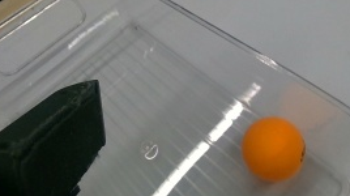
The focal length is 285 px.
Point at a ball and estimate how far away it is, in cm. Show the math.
Pixel: (273, 148)
Endpoints: (273, 117), (273, 182)
Span in the image = 182 − 117 = 65 px
Real span ≈ 4.0 cm
Distance = focal length × real span / span in the image = 285 × 4.0 / 65 = 17.5 cm
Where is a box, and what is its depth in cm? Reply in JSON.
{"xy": [38, 35], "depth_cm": 30.8}
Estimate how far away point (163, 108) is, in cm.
24.2
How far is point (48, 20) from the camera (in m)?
0.314
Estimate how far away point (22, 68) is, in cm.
29.4
